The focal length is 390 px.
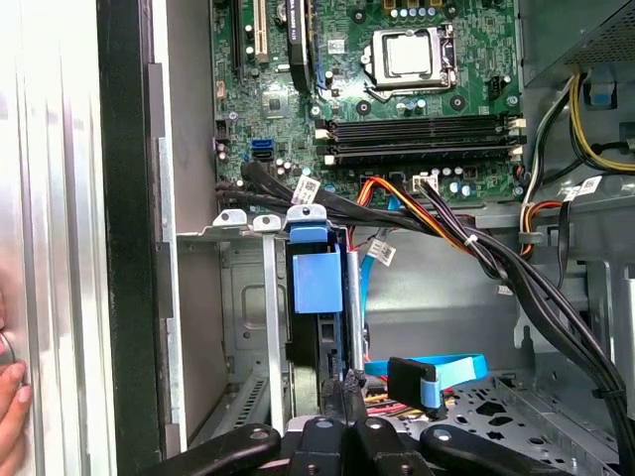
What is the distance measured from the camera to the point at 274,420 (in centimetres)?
17.6

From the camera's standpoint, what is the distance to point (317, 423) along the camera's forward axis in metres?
0.115

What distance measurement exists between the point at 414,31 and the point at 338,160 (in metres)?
0.126

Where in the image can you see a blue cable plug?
(416, 381)

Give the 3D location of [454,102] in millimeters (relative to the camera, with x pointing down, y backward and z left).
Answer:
(-112, -311, -109)

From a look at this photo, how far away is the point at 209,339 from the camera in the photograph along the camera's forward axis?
279mm

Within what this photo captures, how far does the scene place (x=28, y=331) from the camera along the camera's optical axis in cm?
33.9

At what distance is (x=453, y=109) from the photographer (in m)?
0.312

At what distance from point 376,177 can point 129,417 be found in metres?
0.211

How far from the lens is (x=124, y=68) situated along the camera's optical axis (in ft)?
0.520

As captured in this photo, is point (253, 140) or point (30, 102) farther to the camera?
point (30, 102)

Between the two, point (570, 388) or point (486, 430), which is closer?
point (486, 430)

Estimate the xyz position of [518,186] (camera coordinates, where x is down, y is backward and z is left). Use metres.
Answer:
(-0.044, -0.308, -0.159)

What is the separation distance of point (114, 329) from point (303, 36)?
0.202 metres

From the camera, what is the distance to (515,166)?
31.0cm

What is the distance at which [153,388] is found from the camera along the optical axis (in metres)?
0.158

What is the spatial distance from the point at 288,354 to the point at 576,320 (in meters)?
0.160

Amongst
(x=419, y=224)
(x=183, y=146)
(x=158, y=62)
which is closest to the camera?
(x=158, y=62)
